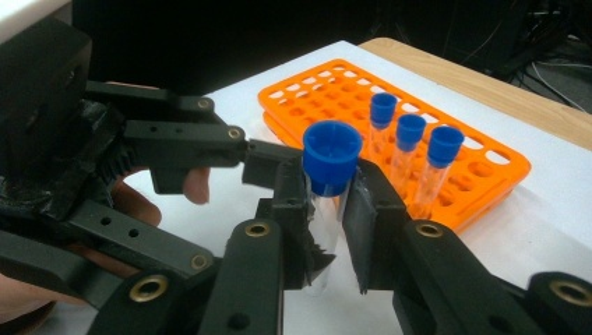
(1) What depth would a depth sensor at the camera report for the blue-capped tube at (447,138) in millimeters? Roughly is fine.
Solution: Approx. 157 millimetres
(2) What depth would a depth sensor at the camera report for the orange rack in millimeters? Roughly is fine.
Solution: Approx. 329 millimetres
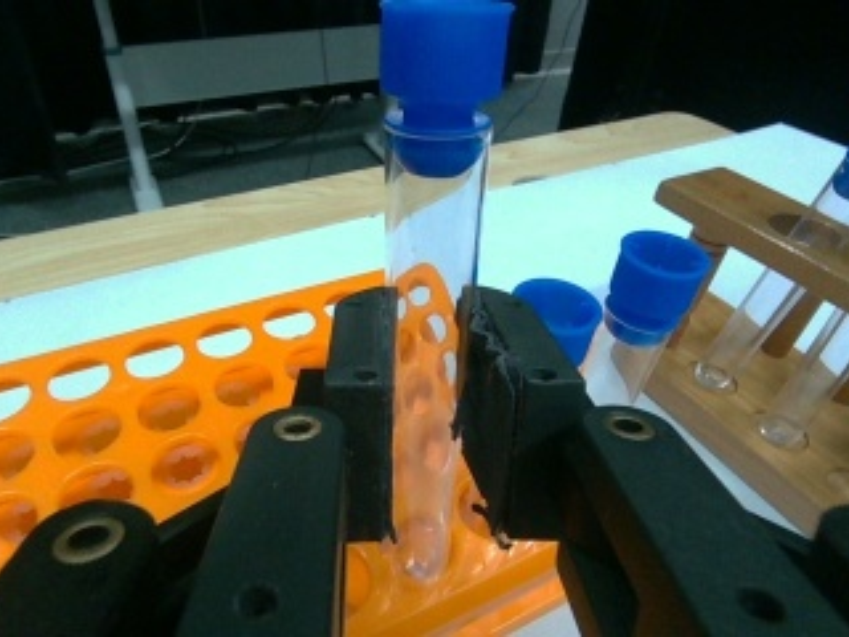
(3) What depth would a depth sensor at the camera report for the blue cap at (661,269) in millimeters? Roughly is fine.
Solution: Approx. 109 millimetres
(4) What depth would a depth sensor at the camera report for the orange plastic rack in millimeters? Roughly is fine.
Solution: Approx. 167 millimetres
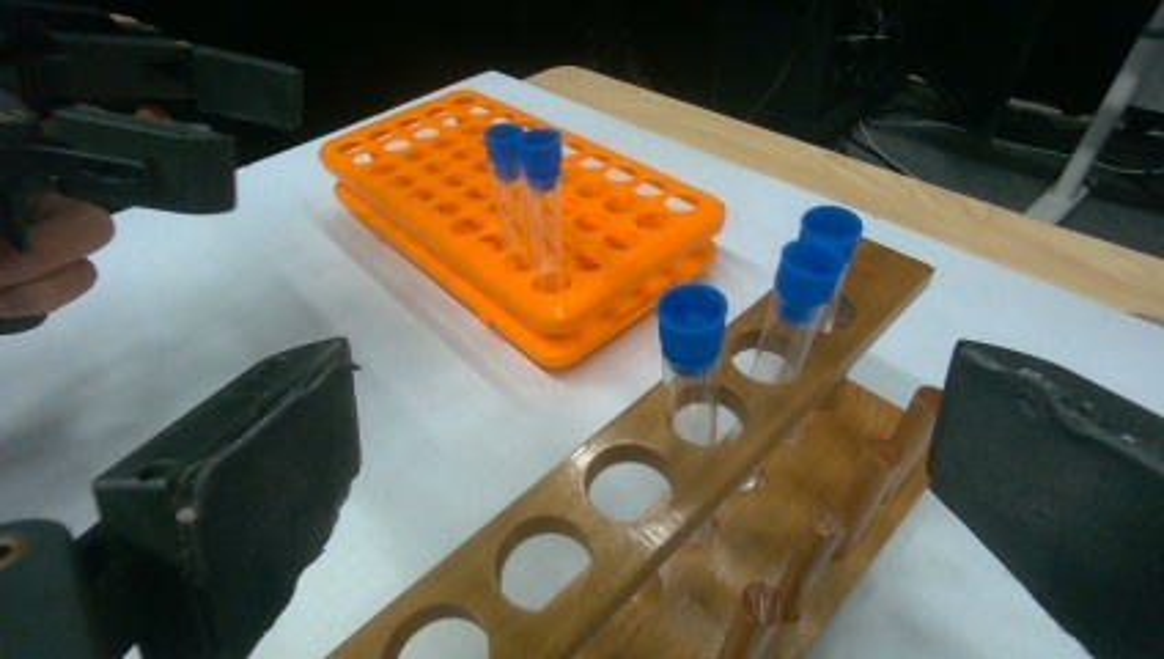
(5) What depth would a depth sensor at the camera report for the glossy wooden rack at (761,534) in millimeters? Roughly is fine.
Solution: Approx. 212 millimetres
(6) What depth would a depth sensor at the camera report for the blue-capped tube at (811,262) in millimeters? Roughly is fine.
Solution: Approx. 158 millimetres
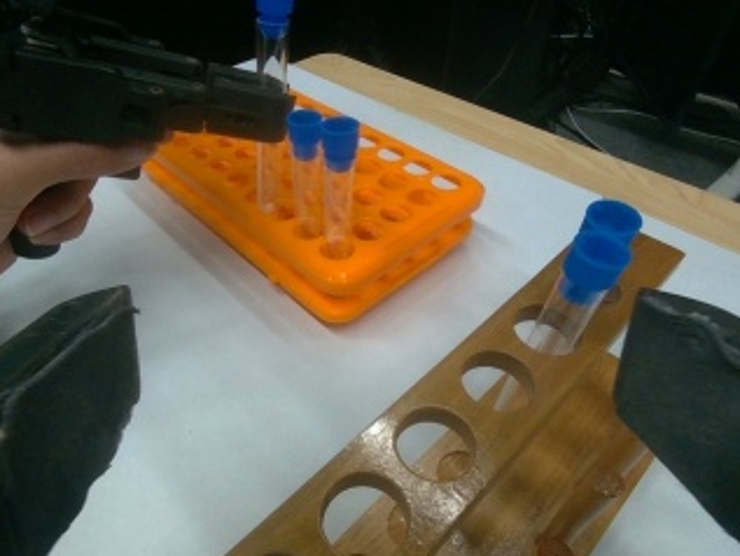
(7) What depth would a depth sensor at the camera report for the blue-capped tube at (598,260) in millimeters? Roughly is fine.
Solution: Approx. 148 millimetres
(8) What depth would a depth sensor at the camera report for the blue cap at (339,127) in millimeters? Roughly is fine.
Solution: Approx. 216 millimetres
